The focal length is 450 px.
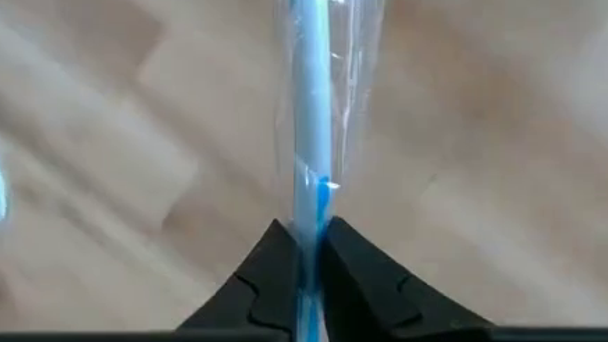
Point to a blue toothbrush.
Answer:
[301, 74]

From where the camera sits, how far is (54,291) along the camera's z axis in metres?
0.201

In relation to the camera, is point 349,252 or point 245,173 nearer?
point 349,252

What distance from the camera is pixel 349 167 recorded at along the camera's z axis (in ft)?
0.682

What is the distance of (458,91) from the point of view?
0.689 ft

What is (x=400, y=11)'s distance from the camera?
0.207 metres

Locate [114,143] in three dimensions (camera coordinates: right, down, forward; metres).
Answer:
(-0.088, -0.013, 0.201)

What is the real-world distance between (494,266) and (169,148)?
0.520ft

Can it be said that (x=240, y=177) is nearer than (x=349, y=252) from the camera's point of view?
No

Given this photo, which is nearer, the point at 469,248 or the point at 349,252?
the point at 349,252

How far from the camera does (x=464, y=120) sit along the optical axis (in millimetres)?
211

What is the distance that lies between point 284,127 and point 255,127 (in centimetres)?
1.3

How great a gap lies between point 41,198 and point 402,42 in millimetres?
182

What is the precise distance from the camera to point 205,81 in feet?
0.665

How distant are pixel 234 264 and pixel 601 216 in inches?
6.67

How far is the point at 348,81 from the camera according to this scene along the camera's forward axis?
0.206 m

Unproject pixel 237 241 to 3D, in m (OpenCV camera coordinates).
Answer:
(-0.031, 0.032, 0.206)

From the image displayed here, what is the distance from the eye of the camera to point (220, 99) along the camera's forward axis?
0.668 feet
